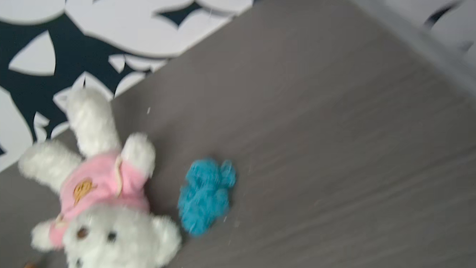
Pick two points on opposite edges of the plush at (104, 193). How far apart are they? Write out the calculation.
True size ≈ 23.2 cm
Opposite edges: (35, 248), (155, 154)
Apparent size = √((155 - 35)² + (248 - 154)²) = 152 px
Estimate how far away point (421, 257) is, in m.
0.222
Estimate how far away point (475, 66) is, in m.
0.277
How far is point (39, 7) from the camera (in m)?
0.446
